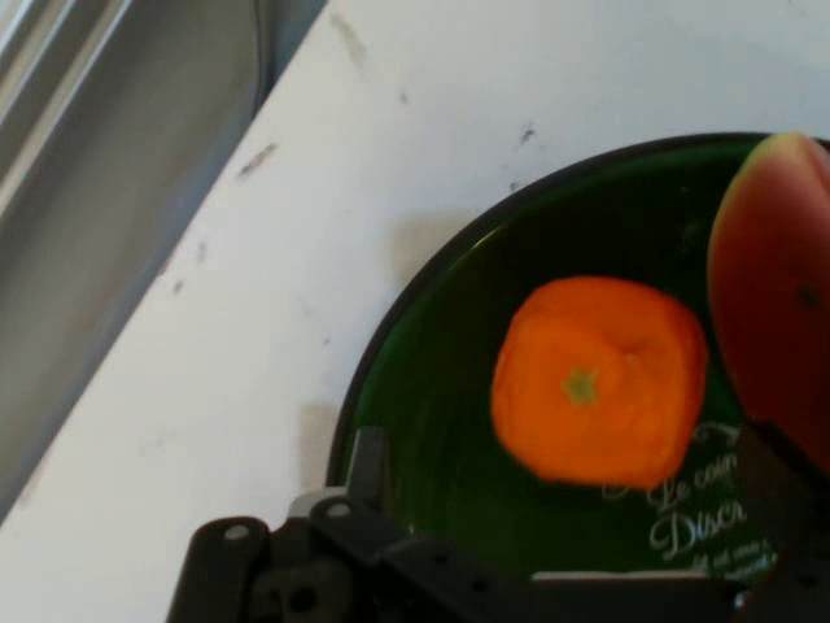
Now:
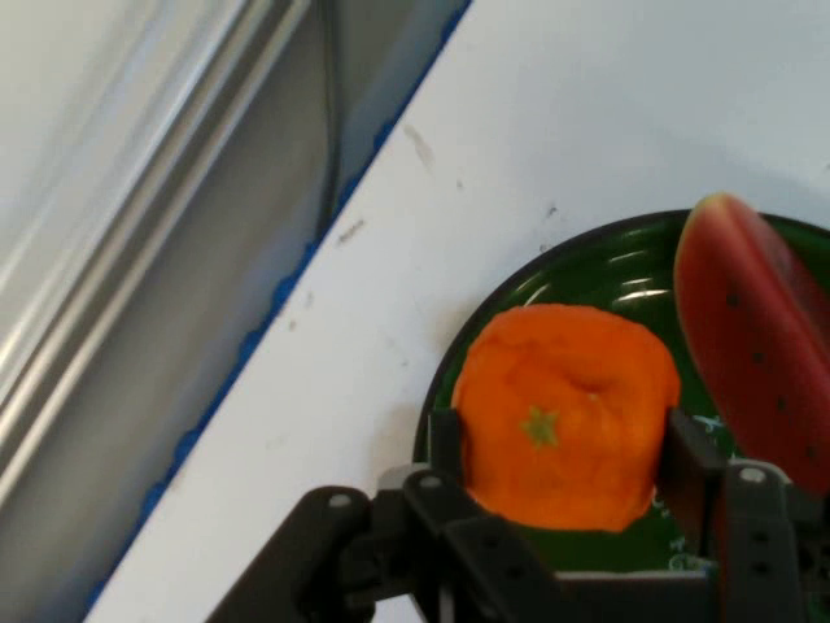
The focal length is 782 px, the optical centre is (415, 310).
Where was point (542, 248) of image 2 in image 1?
[514, 186]
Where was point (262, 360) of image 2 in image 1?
[139, 333]
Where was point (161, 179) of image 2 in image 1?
[10, 88]
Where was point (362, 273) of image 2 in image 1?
[272, 217]
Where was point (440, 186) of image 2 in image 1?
[377, 98]
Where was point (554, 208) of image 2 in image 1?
[531, 131]
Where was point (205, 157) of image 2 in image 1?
[75, 61]
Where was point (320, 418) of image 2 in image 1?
[216, 412]
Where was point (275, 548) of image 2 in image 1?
on the gripper
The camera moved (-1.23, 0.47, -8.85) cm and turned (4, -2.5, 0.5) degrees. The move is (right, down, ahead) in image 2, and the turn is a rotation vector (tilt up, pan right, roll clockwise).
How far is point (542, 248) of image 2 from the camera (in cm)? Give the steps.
In image 1: (514, 186)
Lens distortion: small
Corrected for the turn = (514, 186) rotated by (-4, 2.5, -0.5) degrees = (547, 240)
Parallax in y = 240 − 248 = -8 px, too small to triangulate
Depth ≈ 32.8 cm
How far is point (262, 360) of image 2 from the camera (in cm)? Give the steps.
In image 1: (139, 333)
Lens distortion: small
Corrected for the turn = (139, 333) rotated by (-4, 2.5, -0.5) degrees = (176, 389)
Parallax in x = 176 − 262 = -86 px
Pixels from centre = 176 − 415 = -239 px
Depth = (focal length × move right − pixels from centre × move ahead) / parallax = (782 × (-1.23) − (-239) × (-8.85)) / (-86) = (-961.86 − 2115.15) / (-86) = -3077.01 / (-86) = 35.8 cm
